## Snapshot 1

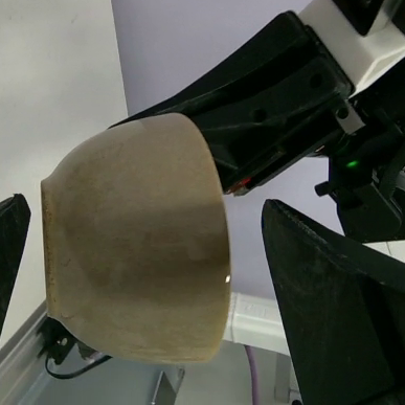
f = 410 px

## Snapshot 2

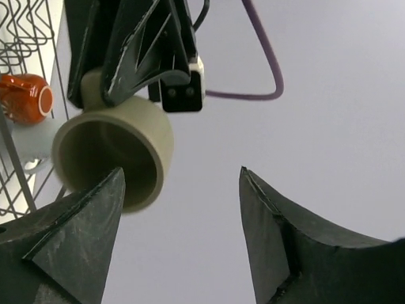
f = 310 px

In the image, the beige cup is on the left.
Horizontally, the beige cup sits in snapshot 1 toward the left.
